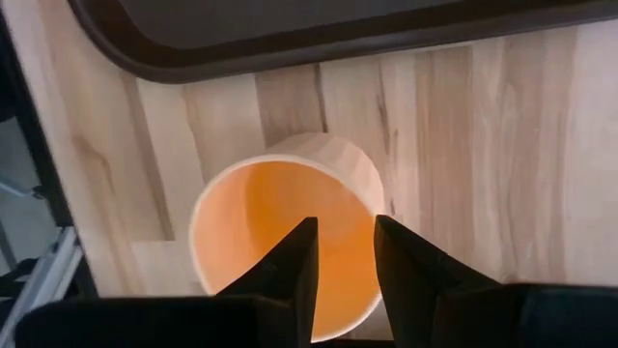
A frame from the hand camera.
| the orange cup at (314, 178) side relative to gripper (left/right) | left |
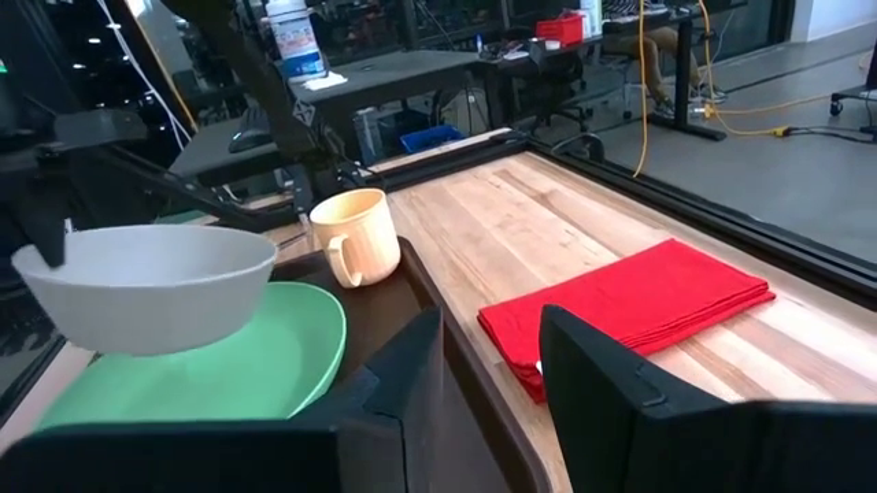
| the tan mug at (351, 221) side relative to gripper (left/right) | left |
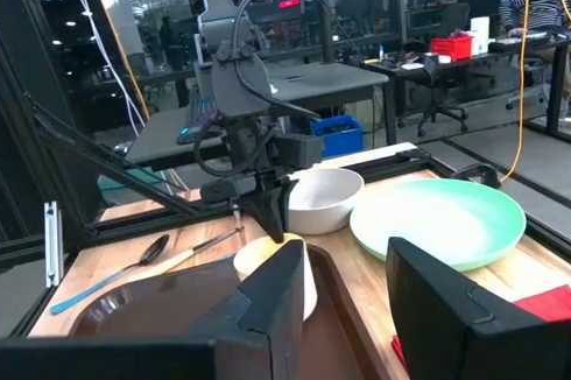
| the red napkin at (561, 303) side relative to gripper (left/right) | right |
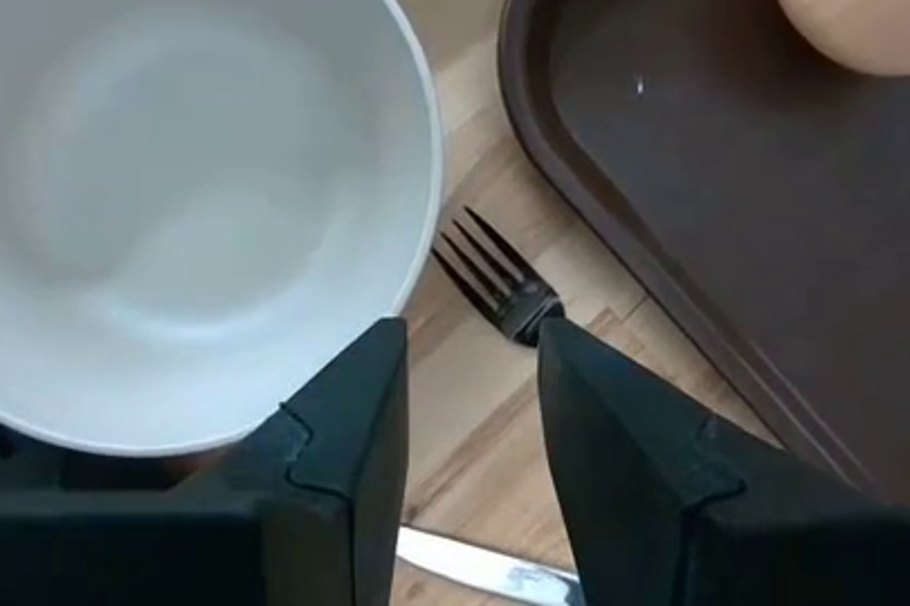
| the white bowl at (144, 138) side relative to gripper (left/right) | left |
